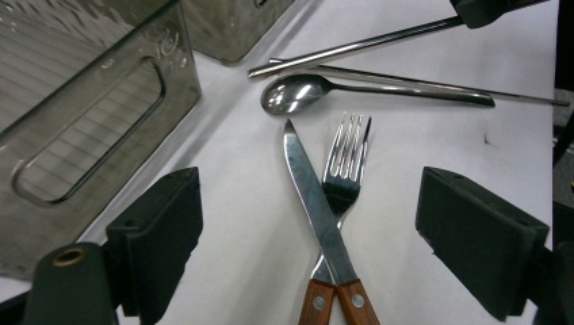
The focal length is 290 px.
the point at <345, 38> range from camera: 10 inches
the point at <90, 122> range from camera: 8 inches
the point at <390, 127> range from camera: 8 inches
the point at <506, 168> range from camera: 8 inches
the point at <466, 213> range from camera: 3 inches
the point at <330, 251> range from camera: 6 inches
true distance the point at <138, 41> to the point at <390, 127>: 7 inches
